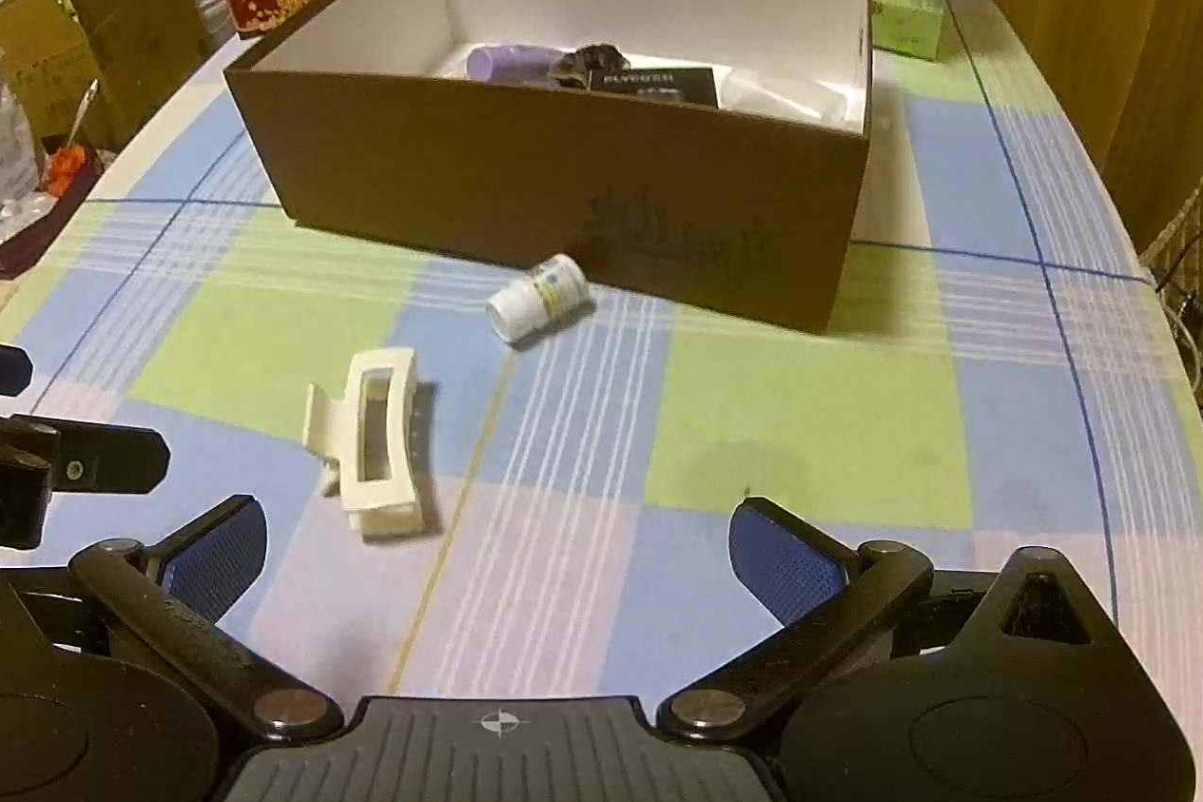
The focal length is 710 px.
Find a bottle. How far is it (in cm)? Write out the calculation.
Position in the image: (538, 301)
Endpoints: (492, 327), (583, 275)
Span in pixels = sqrt((583 - 492)**2 + (327 - 275)**2) = 105 px
Actual span ~ 5.1 cm
Depth = focal length * actual span / span in pixels = 710 * 5.1 / 105 = 34.5 cm
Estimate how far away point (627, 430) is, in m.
0.308
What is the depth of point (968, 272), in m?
0.330
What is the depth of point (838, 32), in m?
0.421
